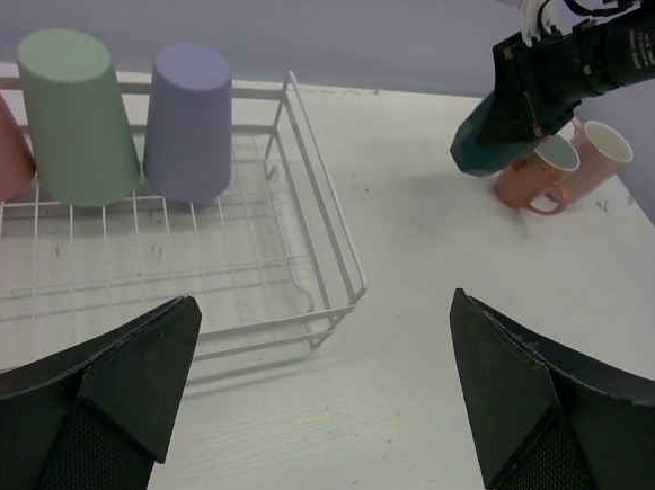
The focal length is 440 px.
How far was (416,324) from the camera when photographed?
488mm

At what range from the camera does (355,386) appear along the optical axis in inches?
16.91

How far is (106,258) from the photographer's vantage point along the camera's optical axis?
43.0 cm

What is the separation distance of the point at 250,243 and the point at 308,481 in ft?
0.801

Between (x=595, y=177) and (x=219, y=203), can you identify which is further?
(x=595, y=177)

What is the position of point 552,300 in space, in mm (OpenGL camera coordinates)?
(301, -74, -571)

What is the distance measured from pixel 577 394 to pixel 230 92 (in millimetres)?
367

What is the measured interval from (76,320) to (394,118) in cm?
51.2

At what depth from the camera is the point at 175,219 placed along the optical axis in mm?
478

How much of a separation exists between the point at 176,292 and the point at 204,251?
5.5 cm

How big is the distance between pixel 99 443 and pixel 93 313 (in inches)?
13.67

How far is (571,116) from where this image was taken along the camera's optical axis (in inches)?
16.59

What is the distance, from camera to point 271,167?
21.82 inches

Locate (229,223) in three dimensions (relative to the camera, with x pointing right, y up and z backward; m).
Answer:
(-0.109, 0.024, -0.494)

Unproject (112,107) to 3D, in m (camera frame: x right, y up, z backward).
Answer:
(-0.169, 0.108, -0.352)

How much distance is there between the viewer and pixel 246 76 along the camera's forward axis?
2.225 feet

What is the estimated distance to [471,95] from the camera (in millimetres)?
858

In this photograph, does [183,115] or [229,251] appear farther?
[229,251]

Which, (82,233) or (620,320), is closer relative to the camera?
(82,233)

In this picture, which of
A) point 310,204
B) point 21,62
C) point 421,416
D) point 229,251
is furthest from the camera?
point 310,204

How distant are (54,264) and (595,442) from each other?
460mm

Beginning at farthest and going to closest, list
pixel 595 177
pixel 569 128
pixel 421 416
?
pixel 569 128, pixel 595 177, pixel 421 416

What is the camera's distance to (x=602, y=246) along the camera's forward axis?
668mm
